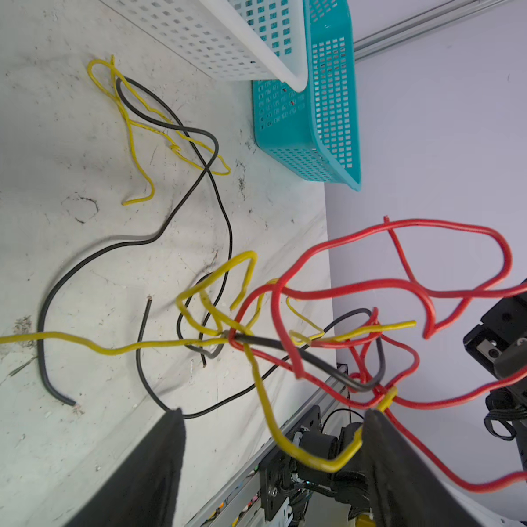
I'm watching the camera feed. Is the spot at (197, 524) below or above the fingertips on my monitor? below
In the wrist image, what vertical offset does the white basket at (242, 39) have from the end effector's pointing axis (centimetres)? 12.7 centimetres up
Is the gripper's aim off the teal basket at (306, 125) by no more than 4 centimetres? no
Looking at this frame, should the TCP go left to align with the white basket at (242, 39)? yes
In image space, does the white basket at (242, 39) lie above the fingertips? yes
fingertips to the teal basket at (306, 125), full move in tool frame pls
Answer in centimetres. 4.1 centimetres right, 6.2 centimetres up and 33.6 centimetres forward
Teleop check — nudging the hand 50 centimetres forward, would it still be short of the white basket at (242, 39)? no
